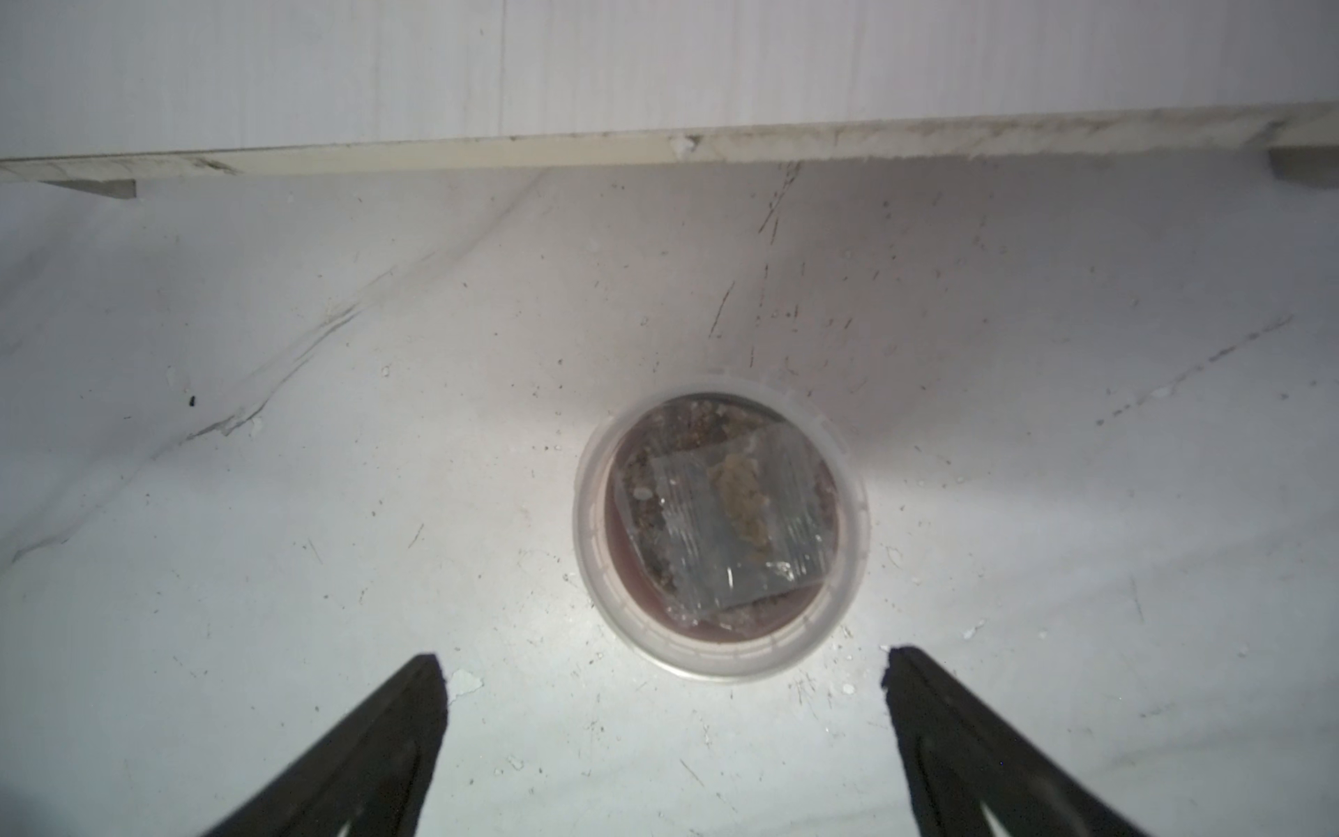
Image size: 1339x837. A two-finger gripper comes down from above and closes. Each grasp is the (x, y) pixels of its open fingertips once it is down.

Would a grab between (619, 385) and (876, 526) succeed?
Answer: Yes

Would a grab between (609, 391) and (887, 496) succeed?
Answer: Yes

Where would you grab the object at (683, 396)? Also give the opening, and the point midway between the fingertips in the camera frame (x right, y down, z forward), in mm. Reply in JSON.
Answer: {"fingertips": [[585, 441], [874, 559]], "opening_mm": 90, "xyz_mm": [18, 24, 139]}

